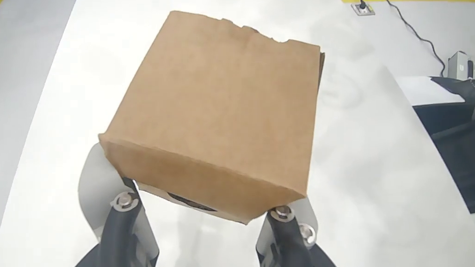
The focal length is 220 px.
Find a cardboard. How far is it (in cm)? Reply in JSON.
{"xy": [212, 123], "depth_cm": 8.6}
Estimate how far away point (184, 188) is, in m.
0.096
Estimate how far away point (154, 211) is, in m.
0.273
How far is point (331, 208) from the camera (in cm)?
26.6
